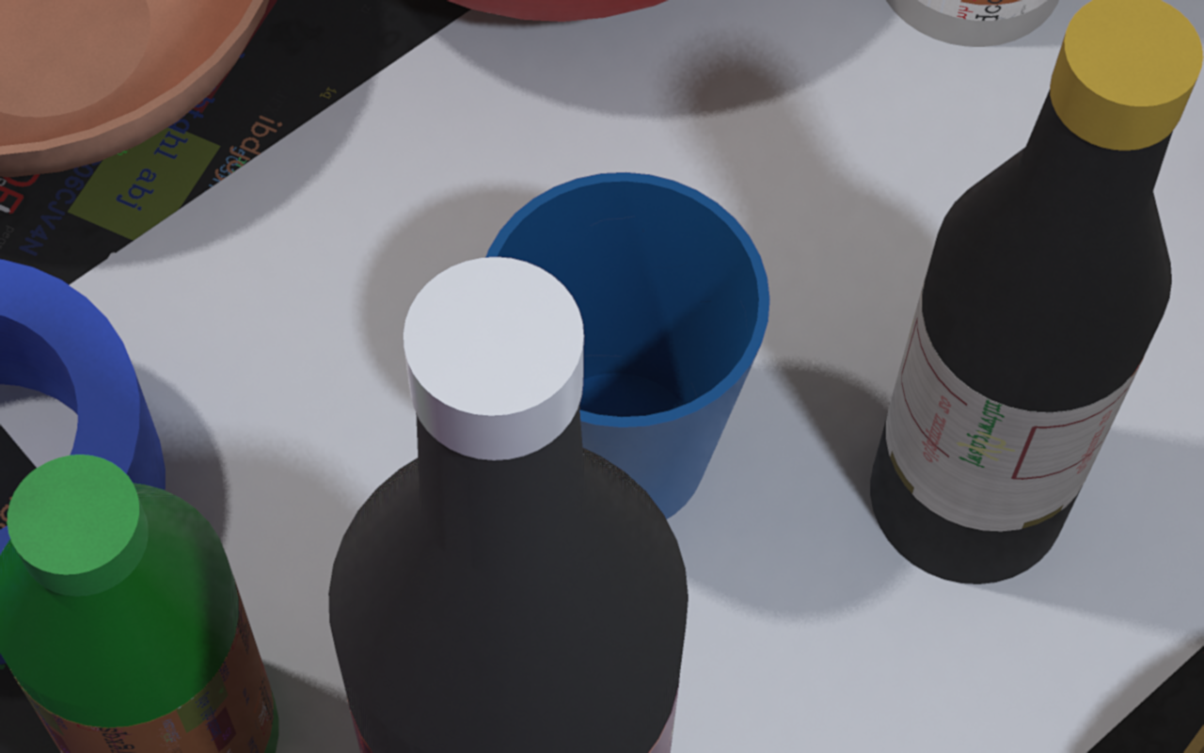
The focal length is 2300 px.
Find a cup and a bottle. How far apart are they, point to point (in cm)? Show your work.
Cup: at (650, 316), depth ≈ 68.8 cm
Bottle: at (506, 548), depth ≈ 42.4 cm
Gap across the image ≈ 5.9 cm
Depth gap = 68.8 - 42.4 = 26.4 cm
Straight-line distance = √(gap across the image² + depth gap²) = √(5.9² + 26.4²) = 27.1 cm
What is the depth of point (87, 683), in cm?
55.0
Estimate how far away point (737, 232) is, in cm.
63.2
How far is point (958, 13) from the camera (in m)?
0.764
